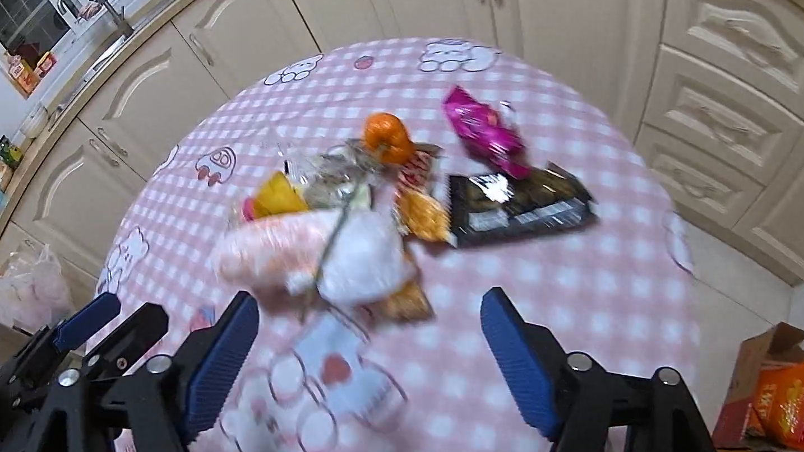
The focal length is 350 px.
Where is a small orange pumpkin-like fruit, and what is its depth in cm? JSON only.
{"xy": [384, 136], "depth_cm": 21.5}
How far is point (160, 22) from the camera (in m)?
0.838
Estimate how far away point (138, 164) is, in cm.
97.8
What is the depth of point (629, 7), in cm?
44.6
